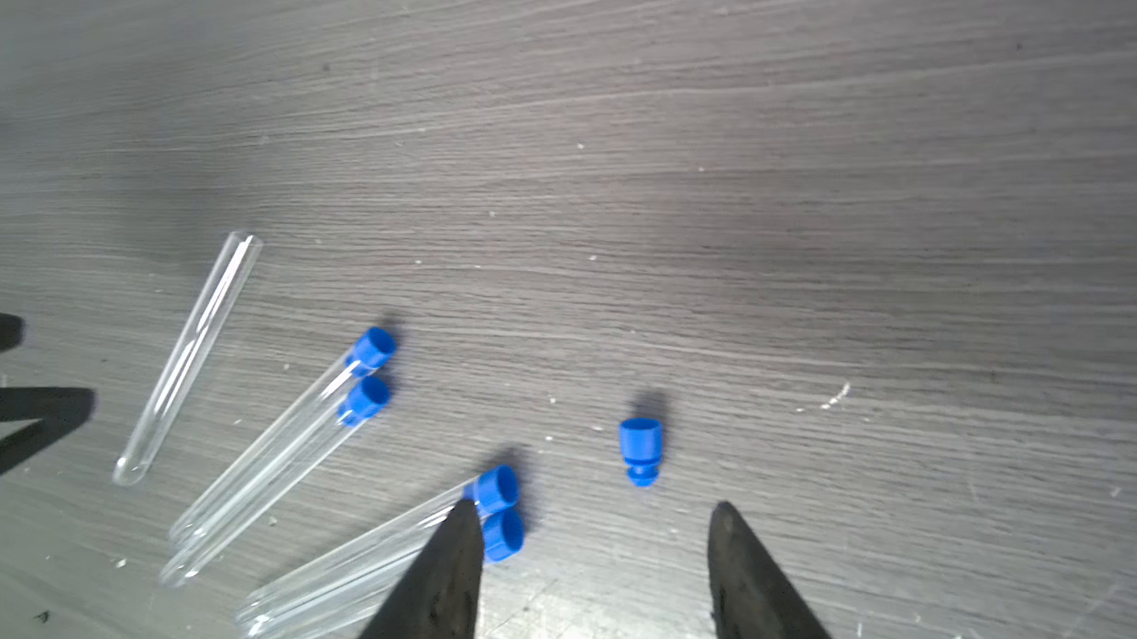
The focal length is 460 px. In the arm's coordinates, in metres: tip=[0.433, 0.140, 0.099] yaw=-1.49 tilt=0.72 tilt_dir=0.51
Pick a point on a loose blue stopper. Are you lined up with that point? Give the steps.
Loose blue stopper: at (642, 449)
Where the gripper would land if lowered vertically: (692, 443)
Gap right in the image ≈ -0.016 m
Gap up in the image ≈ -0.001 m
Image right, in the arm's axes = (cos(yaw), sin(yaw)) = (cos(-1.49), sin(-1.49)) = (0.081, -0.997)
Image up, in the arm's axes = (-sin(yaw), cos(yaw)) = (0.997, 0.081)
Move = gap right × image right + gap up × image up = -0.016 × (0.081, -0.997) + (-0.001) × (0.997, 0.081) = (-0.002, 0.016) m
New position = tip + move = (0.433, 0.140) + (-0.002, 0.016) = (0.431, 0.156) m
Length of the move = √((-0.002)² + 0.016²) = 0.016 m
Lined up (within 0.02 m)? 0.016 < 0.02, so yes
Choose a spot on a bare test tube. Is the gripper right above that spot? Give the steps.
Bare test tube: at (186, 357)
Where the gripper would land if lowered vertically: (692, 443)
Gap right in the image ≈ -0.304 m
Gap up in the image ≈ 0.028 m
Image right, in the arm's axes = (cos(yaw), sin(yaw)) = (cos(-1.49), sin(-1.49)) = (0.081, -0.997)
Image up, in the arm's axes = (-sin(yaw), cos(yaw)) = (0.997, 0.081)
Move = gap right × image right + gap up × image up = -0.304 × (0.081, -0.997) + 0.028 × (0.997, 0.081) = (0.003, 0.305) m
New position = tip + move = (0.433, 0.140) + (0.003, 0.305) = (0.436, 0.445) m
Length of the move = √(0.003² + 0.305²) = 0.305 m
Lined up (within 0.02 m)? 0.305 ≥ 0.02, so no
